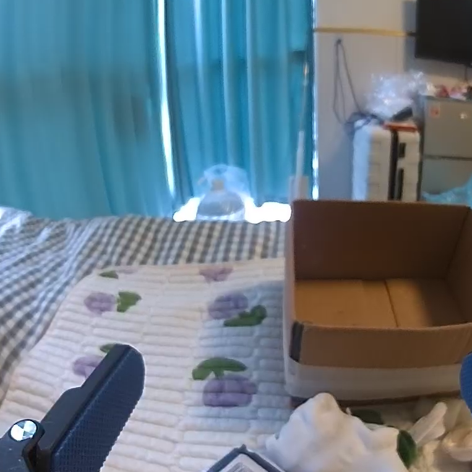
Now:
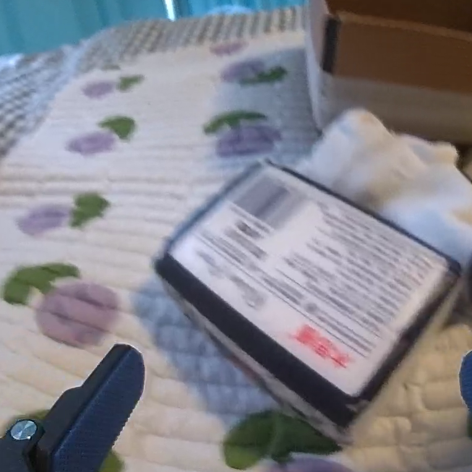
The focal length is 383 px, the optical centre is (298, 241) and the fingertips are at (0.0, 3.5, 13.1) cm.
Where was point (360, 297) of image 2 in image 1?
out of view
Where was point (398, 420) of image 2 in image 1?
out of view
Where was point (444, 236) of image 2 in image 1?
out of view
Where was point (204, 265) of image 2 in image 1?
out of view
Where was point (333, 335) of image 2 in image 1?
out of view
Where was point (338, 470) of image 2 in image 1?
out of view
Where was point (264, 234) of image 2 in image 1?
out of view
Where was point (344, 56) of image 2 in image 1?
[307, 351]
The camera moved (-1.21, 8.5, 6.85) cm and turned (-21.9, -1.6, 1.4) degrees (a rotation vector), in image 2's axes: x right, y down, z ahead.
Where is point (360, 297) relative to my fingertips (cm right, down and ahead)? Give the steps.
Match in image 1: out of view, so can't triangulate
Depth by eye ~ 13.7 cm
Right of the camera = (x - centre x) * depth / focal length = (360 - 298) * 13.7 / 383 = 2.2 cm
Down from the camera = (y - centre y) * depth / focal length = (297 - 241) * 13.7 / 383 = 2.0 cm
From the fingertips = (right, down, depth) - fingertips = (2.2, 2.0, 13.7) - (0.0, 3.5, 13.1) = (2.2, -1.5, 0.6) cm
Between the fingers? maybe
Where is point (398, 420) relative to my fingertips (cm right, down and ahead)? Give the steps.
Match in image 1: out of view, so can't triangulate
Depth by eye ~ 15.5 cm
Right of the camera ~ 4.5 cm
Down from the camera ~ 8.1 cm
From the fingertips = (right, down, depth) - fingertips = (4.5, 8.1, 15.5) - (0.0, 3.5, 13.1) = (4.5, 4.6, 2.4) cm
Between the fingers? no
